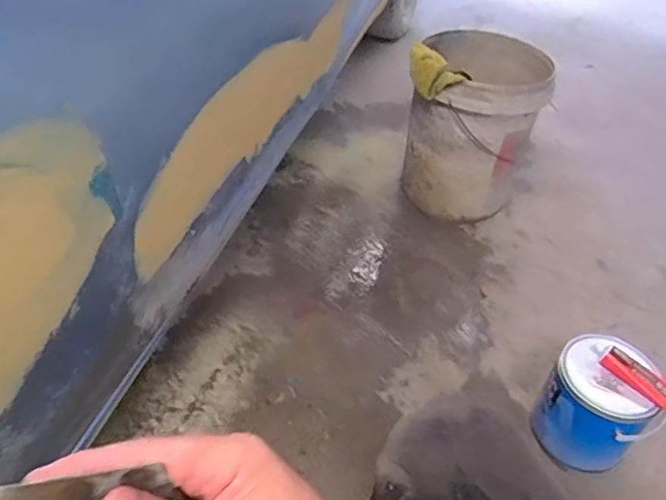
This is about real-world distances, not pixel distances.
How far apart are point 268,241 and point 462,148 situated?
1.565 feet

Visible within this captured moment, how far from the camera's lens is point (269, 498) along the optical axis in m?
0.225

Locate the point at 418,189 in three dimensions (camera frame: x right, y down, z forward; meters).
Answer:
(0.208, -0.149, 1.398)

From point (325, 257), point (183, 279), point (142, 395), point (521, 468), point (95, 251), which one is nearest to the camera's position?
point (521, 468)

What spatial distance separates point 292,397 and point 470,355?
35.3 cm

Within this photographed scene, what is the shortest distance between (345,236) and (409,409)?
0.475m

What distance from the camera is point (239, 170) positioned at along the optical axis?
2.757 feet

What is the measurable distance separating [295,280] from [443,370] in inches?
14.42

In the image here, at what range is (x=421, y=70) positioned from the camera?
3.994 feet

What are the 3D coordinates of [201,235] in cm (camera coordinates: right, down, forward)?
(-17.8, -2.0, 77.5)

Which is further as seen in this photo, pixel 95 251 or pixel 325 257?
pixel 325 257

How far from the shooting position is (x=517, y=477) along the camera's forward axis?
43.6 centimetres

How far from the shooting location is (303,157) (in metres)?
1.615

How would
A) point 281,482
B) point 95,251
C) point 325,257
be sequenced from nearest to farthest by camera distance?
point 281,482
point 95,251
point 325,257

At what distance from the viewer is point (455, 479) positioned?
0.427 m

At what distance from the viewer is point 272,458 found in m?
0.237

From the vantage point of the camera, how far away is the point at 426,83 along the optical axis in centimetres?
121.6

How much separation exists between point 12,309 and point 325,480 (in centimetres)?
61.0

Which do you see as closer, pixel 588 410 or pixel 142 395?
pixel 588 410

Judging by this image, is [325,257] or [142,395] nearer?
[142,395]

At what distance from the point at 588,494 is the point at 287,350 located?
572 millimetres

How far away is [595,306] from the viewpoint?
3.869ft

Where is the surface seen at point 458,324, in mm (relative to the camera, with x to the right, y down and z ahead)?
(249, 148, 1138)
